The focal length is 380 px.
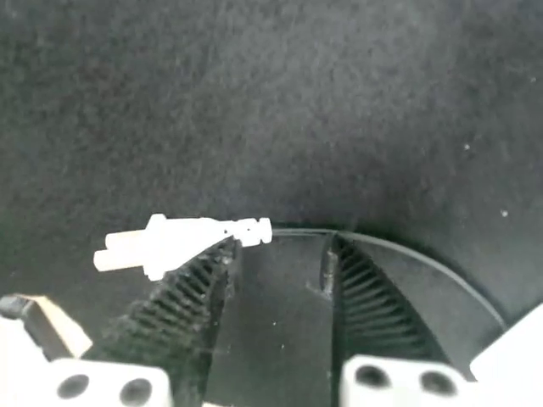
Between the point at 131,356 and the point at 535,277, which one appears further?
the point at 535,277

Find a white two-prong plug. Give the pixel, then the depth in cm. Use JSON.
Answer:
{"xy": [182, 236], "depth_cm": 13.0}

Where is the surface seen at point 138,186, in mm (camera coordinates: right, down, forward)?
(-40, -3, 121)

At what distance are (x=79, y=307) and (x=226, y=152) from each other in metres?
0.088

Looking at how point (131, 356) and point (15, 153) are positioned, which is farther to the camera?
point (15, 153)

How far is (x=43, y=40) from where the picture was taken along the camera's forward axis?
99mm

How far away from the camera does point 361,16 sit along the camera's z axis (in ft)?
0.314

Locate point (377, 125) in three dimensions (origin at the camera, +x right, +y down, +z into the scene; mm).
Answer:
(32, -20, 110)

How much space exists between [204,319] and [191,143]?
0.164 feet

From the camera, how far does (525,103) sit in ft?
0.349

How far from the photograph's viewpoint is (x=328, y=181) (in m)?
0.119

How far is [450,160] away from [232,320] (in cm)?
9.7

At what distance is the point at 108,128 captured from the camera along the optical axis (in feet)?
0.365

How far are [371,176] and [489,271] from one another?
0.059 meters

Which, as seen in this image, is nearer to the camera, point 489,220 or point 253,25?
point 253,25

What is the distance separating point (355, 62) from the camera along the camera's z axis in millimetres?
101

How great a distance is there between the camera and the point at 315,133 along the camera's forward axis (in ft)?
0.365

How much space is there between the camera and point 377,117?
10.9 cm
